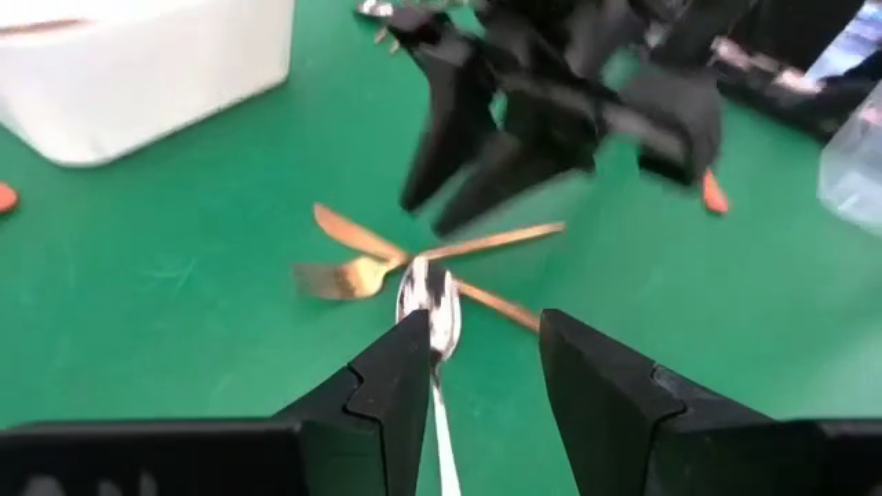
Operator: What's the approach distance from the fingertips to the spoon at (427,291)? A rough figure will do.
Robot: 13 centimeters
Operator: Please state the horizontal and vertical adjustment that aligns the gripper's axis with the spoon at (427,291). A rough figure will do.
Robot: Left 2 centimeters, down 5 centimeters
